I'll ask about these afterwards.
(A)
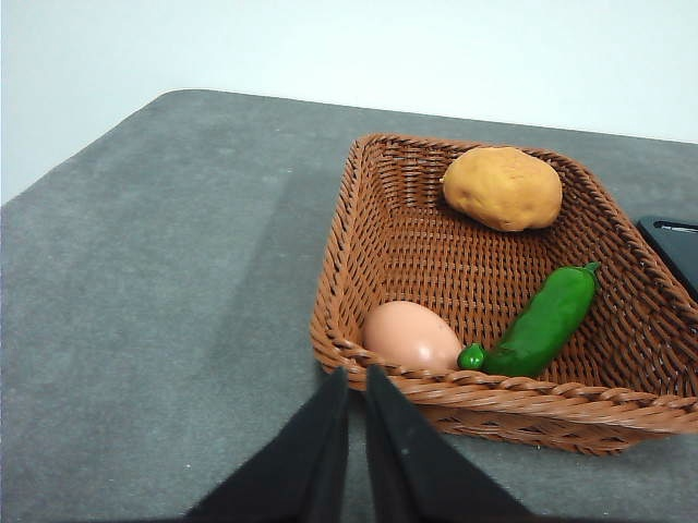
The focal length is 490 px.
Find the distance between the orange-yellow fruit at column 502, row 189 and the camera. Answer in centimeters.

37.1 cm

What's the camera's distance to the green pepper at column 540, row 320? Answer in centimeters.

27.5 cm

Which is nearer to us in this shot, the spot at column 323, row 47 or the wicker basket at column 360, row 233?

the wicker basket at column 360, row 233

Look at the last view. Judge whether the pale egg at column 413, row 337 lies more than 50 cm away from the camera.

no

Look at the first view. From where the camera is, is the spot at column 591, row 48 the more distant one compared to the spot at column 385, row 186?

yes

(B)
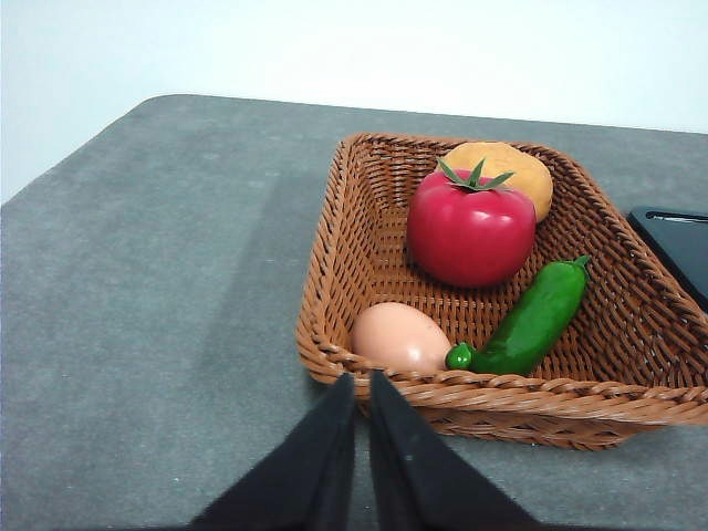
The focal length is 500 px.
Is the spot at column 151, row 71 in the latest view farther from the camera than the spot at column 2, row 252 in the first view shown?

yes

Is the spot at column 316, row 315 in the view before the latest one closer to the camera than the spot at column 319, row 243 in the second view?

yes

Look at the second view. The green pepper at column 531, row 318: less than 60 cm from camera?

yes

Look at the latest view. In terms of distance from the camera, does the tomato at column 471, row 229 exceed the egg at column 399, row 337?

yes

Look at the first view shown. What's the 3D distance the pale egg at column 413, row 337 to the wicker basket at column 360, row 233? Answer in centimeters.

9.4 cm

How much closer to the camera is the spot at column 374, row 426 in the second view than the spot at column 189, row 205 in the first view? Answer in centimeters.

31.3 cm

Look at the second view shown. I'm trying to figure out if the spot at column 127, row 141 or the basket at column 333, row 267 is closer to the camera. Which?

the basket at column 333, row 267

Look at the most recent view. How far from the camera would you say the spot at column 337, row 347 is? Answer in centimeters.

20.9 cm

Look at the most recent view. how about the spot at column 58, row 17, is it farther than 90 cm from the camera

no

